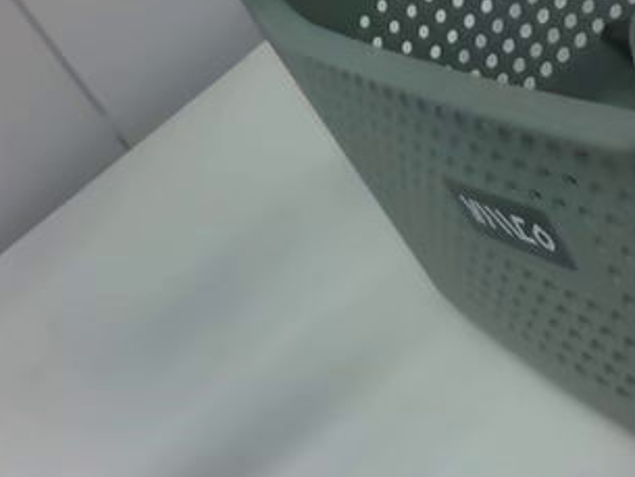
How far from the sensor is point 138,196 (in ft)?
2.556

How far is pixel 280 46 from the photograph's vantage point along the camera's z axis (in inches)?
16.10

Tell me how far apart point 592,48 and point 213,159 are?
280 millimetres

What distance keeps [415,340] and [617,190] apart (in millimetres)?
242

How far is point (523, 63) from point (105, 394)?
0.846 ft

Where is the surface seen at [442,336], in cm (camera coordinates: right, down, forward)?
(5.1, 4.0, 51.0)

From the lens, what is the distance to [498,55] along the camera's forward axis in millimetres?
538

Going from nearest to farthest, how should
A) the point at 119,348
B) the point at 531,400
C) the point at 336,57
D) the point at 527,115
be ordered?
1. the point at 527,115
2. the point at 336,57
3. the point at 531,400
4. the point at 119,348

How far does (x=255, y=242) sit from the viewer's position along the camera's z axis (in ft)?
2.146

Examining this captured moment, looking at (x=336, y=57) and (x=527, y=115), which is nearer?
(x=527, y=115)

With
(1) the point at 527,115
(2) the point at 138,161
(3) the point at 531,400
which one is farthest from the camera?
(2) the point at 138,161

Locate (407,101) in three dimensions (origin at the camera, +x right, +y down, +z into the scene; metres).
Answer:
(0.025, -0.039, 0.355)

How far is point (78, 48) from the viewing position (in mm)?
864

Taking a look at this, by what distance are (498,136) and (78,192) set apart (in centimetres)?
61.2

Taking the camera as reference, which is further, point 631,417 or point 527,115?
point 631,417

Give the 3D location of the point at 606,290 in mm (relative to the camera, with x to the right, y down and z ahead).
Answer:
(76, 14, 330)

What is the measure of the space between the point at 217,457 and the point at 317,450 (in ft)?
0.180

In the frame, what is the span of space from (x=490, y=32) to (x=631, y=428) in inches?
7.92

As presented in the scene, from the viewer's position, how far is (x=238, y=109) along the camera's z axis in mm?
799

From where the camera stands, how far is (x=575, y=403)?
0.441m

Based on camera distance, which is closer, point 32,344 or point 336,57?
point 336,57

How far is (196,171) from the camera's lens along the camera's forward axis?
76.2 cm

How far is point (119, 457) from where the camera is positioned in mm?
573
